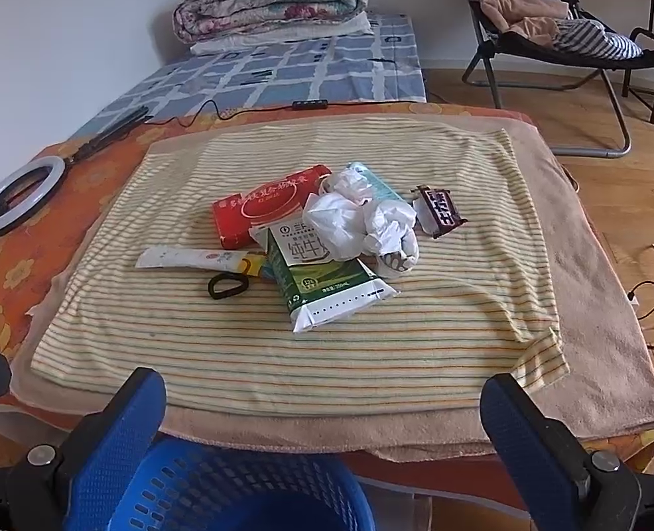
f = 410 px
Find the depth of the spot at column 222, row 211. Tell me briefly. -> Somewhere near 0.461 m.
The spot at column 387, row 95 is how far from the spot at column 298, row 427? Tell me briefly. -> Approximately 0.708 m.
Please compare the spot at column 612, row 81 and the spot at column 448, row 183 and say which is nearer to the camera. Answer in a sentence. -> The closer one is the spot at column 448, row 183.
